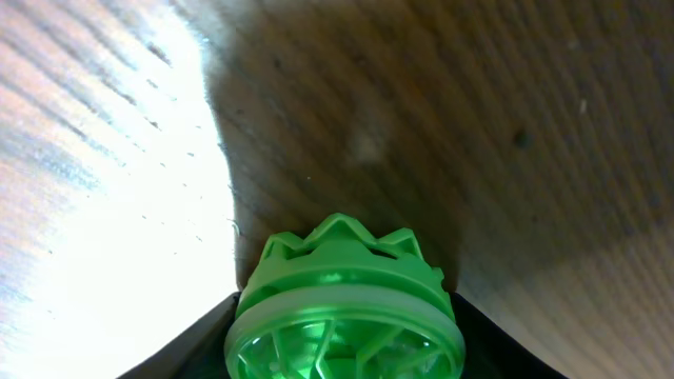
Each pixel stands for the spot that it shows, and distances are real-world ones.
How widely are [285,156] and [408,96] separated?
26mm

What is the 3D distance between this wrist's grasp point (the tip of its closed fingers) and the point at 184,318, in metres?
0.047

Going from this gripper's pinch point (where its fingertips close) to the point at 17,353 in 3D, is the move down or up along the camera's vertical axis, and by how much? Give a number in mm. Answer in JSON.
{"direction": "down", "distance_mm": 21}

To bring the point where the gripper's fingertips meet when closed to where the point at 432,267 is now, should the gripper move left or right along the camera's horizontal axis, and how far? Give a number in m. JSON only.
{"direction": "right", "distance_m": 0.024}

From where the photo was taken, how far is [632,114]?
0.202 feet

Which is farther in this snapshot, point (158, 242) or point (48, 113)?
point (158, 242)

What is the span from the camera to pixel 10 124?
0.209 feet

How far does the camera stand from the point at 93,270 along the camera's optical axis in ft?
0.292

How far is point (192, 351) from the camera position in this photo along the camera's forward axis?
2.45 inches

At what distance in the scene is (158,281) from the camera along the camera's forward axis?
92 millimetres

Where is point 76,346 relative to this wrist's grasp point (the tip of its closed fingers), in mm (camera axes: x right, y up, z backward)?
(-87, -18, -17)

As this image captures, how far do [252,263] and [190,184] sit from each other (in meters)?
0.026

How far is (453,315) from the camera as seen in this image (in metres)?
0.075

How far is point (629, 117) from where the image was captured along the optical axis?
6.2 centimetres

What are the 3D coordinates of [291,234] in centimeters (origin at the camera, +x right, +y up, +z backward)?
(-1.2, -1.0, -8.0)

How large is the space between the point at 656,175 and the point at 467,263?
4.3cm

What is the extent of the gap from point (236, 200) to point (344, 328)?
35 mm

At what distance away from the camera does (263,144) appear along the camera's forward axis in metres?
0.066

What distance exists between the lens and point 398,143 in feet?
0.216

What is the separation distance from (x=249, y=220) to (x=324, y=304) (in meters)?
0.027

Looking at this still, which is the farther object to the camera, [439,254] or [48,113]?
[439,254]

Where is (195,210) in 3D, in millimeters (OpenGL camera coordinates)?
(-33, -4, -76)

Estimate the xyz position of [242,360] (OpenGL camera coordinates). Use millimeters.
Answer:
(-21, -36, -73)
